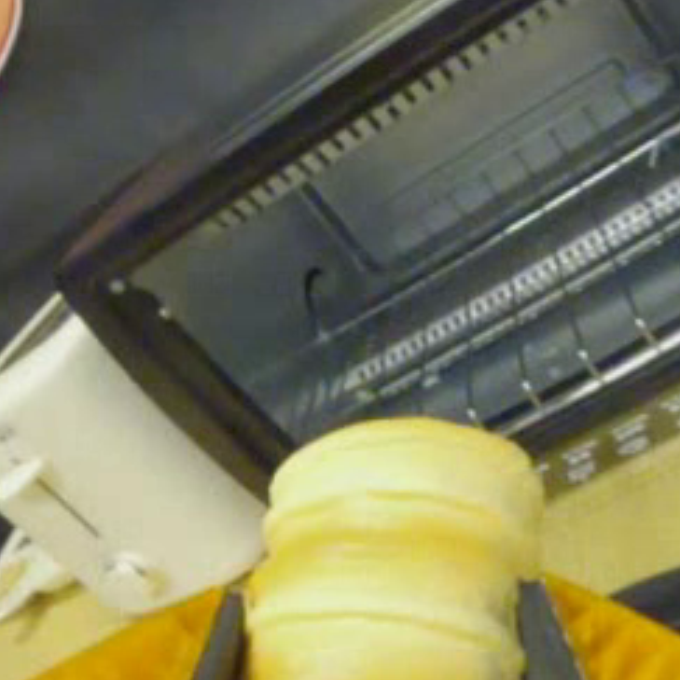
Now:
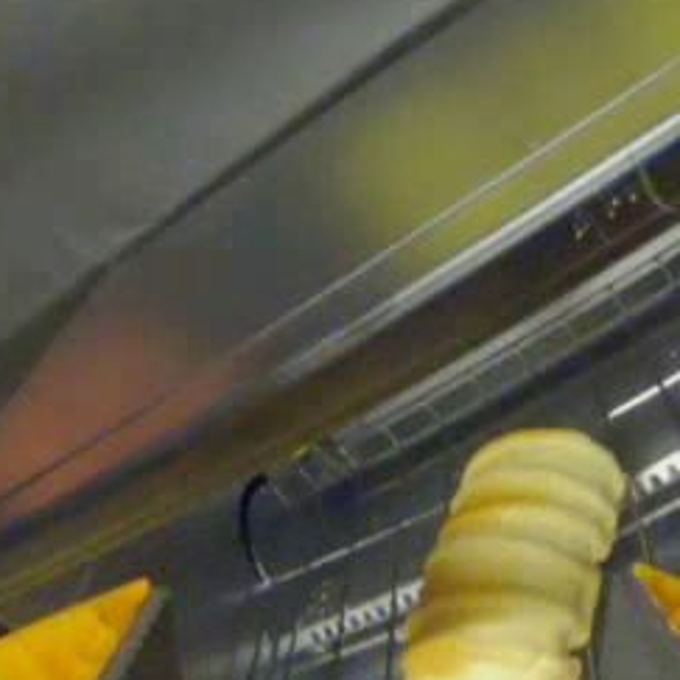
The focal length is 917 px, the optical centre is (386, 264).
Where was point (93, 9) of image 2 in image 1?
out of view
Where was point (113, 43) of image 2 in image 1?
out of view
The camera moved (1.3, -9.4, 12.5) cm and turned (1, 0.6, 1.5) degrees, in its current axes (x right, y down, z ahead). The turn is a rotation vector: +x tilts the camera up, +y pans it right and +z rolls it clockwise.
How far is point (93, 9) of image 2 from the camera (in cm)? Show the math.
Same point in image 1: out of view, so can't triangulate
Depth ≈ 55.2 cm
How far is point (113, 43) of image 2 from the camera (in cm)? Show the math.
Same point in image 1: out of view, so can't triangulate
Depth ≈ 55.7 cm
